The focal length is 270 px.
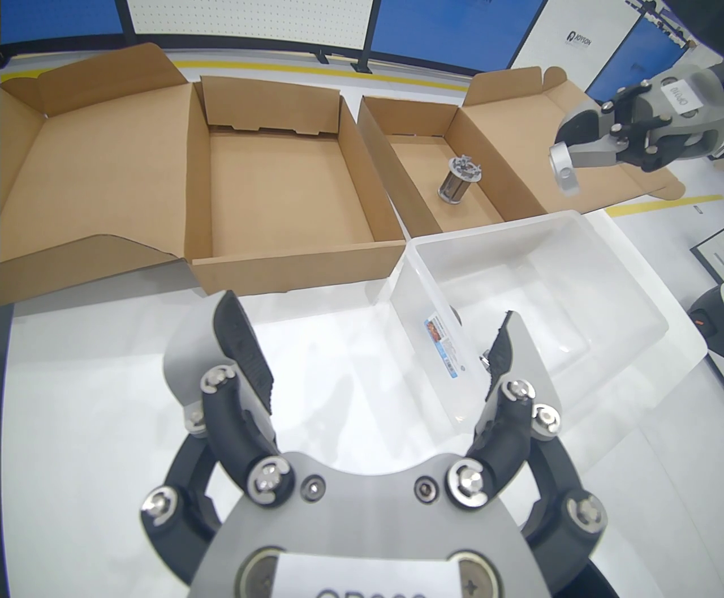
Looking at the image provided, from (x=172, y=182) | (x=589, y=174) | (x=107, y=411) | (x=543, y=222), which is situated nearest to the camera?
(x=107, y=411)

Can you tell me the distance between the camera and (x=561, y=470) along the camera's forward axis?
7.2 centimetres

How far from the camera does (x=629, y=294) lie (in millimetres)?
315

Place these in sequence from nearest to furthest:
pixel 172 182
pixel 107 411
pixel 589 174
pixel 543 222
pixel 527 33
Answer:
pixel 107 411
pixel 172 182
pixel 543 222
pixel 589 174
pixel 527 33

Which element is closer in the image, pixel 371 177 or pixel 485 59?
pixel 371 177

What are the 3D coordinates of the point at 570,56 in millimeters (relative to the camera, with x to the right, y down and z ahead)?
(1230, -1401, 1389)

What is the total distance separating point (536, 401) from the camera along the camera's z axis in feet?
0.273

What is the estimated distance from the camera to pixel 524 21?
120.5 centimetres

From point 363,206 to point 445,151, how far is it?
0.860ft

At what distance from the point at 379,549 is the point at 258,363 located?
7.6cm

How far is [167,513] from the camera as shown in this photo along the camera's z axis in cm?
6.3

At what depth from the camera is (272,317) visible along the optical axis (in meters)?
0.289

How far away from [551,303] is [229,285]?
438 mm

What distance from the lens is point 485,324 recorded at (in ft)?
1.173

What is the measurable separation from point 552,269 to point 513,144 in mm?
228

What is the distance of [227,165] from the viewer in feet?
1.226

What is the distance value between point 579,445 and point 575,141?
0.334 meters

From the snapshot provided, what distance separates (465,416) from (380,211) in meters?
0.250

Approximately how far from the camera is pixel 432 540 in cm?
5.1

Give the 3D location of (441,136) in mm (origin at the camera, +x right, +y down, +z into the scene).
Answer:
(173, -336, 541)

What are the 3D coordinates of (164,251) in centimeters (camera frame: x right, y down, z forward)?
(-15.6, -4.0, 21.4)

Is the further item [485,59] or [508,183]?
[485,59]

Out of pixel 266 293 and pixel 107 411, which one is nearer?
pixel 107 411
